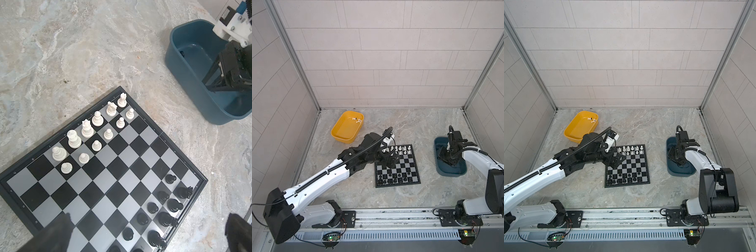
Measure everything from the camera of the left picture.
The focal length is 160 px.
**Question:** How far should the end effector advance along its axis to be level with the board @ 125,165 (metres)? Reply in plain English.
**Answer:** About 0.170 m, forward only.

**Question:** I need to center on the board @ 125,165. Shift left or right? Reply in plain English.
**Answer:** Left!

